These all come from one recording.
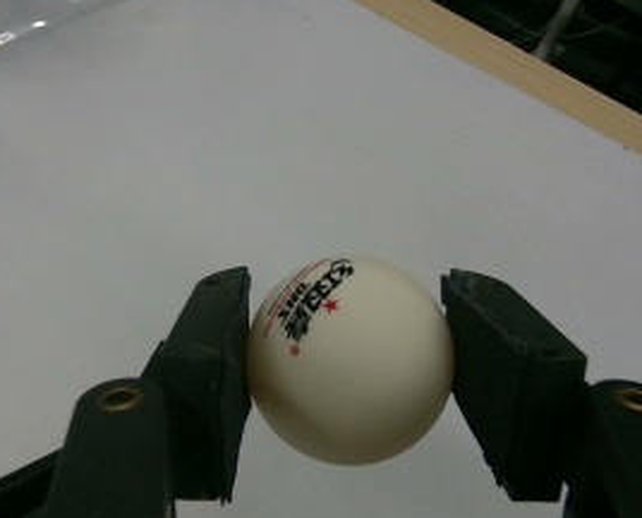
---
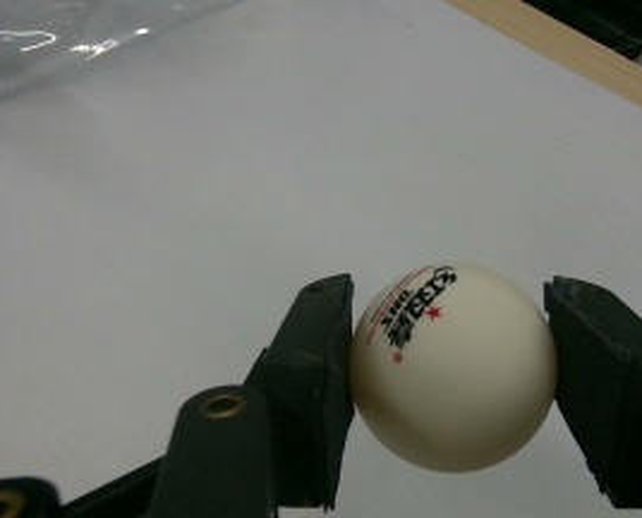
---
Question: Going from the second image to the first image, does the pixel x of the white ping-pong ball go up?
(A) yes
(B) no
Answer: (B)

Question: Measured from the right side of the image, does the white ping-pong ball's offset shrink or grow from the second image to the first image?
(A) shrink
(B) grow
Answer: (B)

